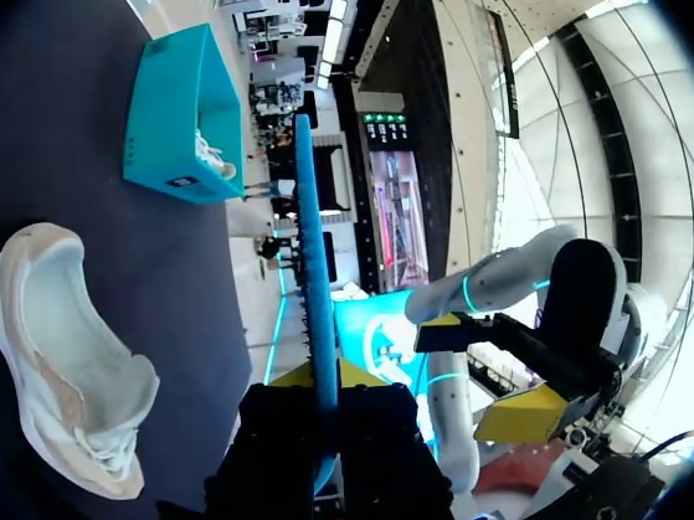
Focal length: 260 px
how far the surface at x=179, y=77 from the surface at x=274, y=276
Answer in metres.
Estimated: 6.471 metres.
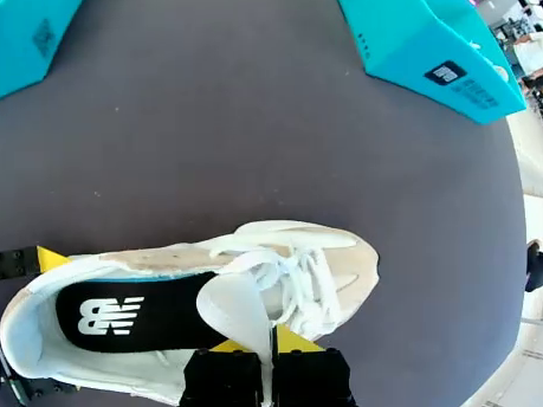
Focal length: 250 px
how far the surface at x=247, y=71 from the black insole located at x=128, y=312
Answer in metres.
Estimated: 0.254 metres.
